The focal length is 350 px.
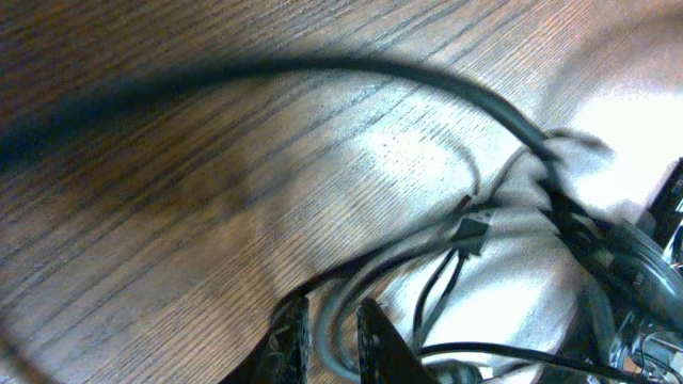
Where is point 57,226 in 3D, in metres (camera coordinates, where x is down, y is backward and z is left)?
(0.008, -0.081, 0.068)

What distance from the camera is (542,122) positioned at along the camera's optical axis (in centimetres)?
20.6

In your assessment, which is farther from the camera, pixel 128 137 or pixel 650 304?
pixel 650 304

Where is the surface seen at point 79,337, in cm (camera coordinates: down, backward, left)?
(3.8, -9.0, 6.9)

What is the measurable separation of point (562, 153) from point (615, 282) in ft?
0.69

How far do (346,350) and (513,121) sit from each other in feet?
0.48

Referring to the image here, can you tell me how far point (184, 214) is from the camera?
0.321 feet

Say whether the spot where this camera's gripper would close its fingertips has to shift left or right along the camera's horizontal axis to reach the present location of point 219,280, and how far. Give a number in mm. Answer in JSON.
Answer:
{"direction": "left", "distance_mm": 38}

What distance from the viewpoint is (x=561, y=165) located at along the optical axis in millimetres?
236

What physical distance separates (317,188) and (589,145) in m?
0.24

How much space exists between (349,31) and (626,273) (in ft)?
1.27

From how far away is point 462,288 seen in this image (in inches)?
7.78

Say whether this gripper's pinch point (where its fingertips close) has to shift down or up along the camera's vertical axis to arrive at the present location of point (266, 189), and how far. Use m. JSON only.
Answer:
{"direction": "up", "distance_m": 0.035}

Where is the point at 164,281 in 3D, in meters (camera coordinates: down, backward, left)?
(0.025, -0.099, 0.051)

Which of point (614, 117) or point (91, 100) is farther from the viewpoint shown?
point (614, 117)

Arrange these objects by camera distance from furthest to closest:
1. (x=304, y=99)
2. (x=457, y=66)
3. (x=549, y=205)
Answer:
(x=549, y=205)
(x=457, y=66)
(x=304, y=99)

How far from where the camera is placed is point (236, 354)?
119 mm

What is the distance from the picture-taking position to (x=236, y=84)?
0.10 meters

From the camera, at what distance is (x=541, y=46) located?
0.19 metres

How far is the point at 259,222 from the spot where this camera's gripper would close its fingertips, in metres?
0.04

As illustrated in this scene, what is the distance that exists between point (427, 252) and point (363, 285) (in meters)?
0.04

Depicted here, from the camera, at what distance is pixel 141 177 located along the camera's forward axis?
0.293ft

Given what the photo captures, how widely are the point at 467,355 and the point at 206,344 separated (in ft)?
0.58

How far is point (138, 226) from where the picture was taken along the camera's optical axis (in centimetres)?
9.2

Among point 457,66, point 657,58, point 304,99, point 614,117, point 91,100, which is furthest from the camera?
point 657,58

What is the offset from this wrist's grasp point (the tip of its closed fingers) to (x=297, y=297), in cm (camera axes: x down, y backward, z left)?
(0.5, -3.3, 1.6)

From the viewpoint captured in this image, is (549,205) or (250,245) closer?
(250,245)
